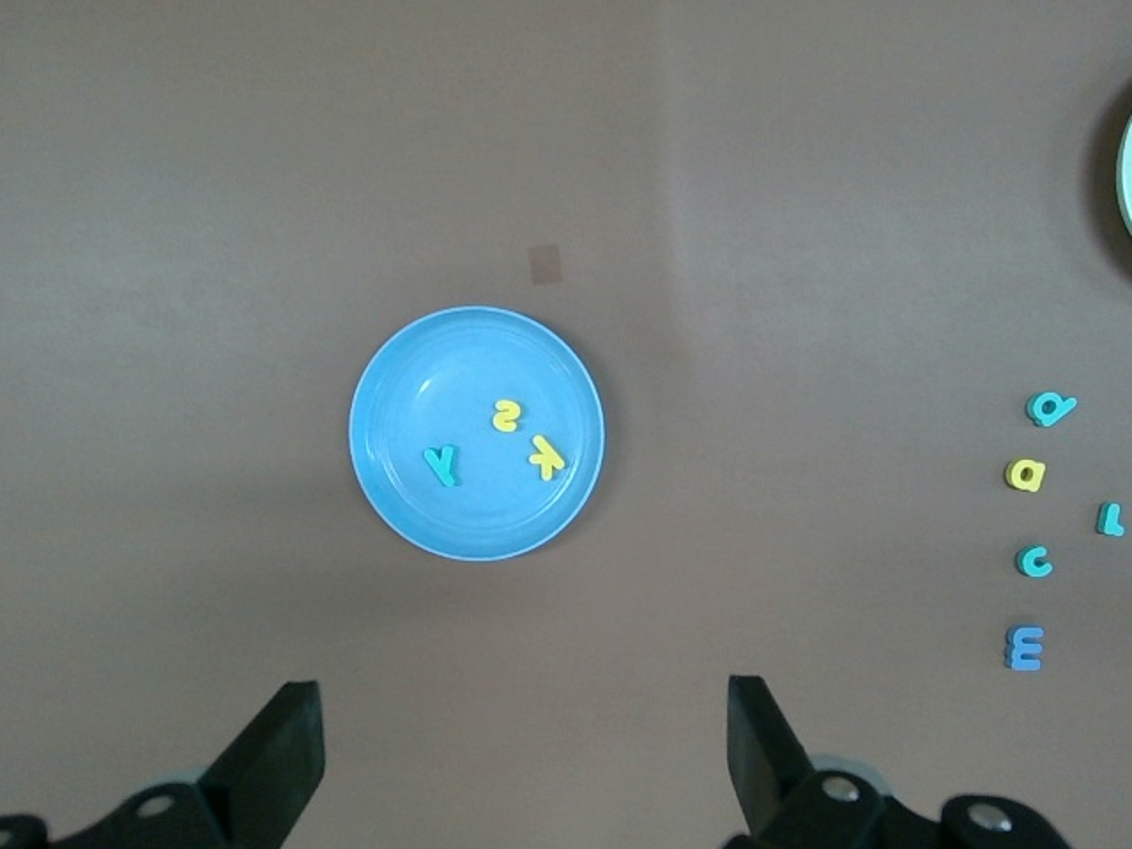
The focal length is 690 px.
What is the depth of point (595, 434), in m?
0.533
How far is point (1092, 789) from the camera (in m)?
0.571
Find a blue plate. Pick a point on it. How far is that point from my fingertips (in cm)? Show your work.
Where the fingertips would meet: at (528, 691), depth: about 16.4 cm
Blue plate: at (478, 478), depth: about 55.2 cm
Forward = object depth - fingertip depth = 55.2 - 16.4 = 38.8 cm
Right of the fingertips: about -6.4 cm
Down from the fingertips: about -2.5 cm
Distance = sqrt(forward^2 + right^2 + down^2) = sqrt(38.8^2 + (-6.4)^2 + (-2.5)^2) = 39.4 cm
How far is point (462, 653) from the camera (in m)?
0.573
